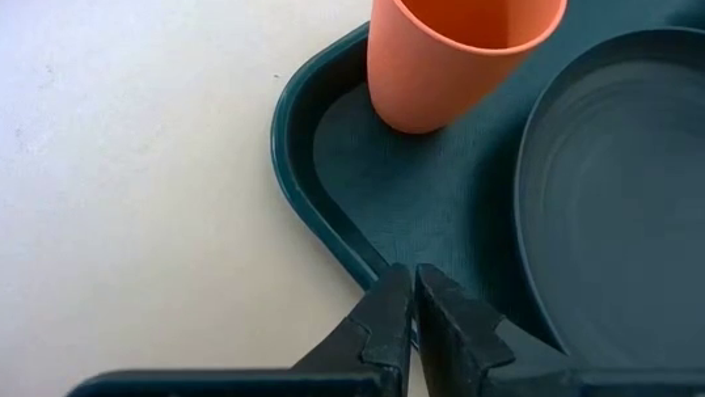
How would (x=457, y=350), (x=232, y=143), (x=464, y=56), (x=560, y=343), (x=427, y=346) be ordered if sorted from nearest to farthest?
(x=457, y=350)
(x=427, y=346)
(x=464, y=56)
(x=560, y=343)
(x=232, y=143)

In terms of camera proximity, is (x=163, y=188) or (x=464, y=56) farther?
(x=163, y=188)

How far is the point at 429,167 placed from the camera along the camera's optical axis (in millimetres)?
258

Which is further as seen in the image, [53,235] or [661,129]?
[661,129]

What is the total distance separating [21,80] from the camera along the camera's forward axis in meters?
0.254

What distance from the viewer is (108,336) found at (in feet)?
0.720

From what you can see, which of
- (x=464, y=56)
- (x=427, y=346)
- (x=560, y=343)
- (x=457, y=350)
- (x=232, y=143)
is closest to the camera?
(x=457, y=350)

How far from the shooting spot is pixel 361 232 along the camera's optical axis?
24.1cm

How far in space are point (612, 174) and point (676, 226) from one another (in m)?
0.058

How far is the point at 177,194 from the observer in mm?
247

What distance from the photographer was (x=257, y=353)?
0.227 metres

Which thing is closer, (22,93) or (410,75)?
(410,75)

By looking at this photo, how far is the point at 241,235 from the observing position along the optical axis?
0.802 ft

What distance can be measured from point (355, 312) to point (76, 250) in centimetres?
21.3

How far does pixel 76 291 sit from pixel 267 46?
182mm

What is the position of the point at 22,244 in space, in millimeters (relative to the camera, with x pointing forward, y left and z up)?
(227, 171, -24)

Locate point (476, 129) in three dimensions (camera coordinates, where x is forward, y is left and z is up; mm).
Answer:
(270, -80, 45)

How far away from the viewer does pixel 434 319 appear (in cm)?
8.0

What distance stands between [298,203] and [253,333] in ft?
0.243

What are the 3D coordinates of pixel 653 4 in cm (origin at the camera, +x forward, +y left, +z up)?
(32.3, -23.8, 15.4)

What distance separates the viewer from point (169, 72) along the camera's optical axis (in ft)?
0.882

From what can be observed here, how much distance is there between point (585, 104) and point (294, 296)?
220mm

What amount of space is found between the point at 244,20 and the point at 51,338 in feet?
0.711
